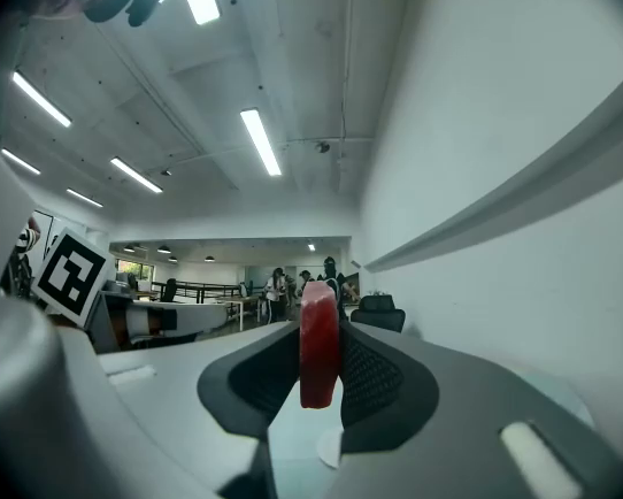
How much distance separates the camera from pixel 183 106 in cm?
181.0

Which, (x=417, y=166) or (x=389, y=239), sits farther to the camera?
(x=389, y=239)

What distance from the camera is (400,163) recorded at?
4.467 feet

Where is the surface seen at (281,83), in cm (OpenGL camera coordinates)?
(-39.4, 193.9, -154.9)

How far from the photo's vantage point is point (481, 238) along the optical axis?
696 millimetres

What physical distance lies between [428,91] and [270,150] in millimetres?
1896

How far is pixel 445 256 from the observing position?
1.032 m

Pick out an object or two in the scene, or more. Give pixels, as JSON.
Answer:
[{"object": "meat", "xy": [318, 346]}]

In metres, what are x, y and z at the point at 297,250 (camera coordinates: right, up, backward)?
(-0.442, -0.019, -5.330)

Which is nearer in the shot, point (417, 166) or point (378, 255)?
point (417, 166)

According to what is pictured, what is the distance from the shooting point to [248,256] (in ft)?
17.796

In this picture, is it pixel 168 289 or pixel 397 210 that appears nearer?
pixel 397 210

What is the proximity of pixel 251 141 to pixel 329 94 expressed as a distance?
159.6 centimetres

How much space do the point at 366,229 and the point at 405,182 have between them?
5.297 feet

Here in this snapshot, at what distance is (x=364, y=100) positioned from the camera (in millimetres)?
1549

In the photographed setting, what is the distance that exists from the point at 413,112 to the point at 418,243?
1.082 m

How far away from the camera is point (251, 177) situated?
3.641 m

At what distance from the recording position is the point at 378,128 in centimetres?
181.5
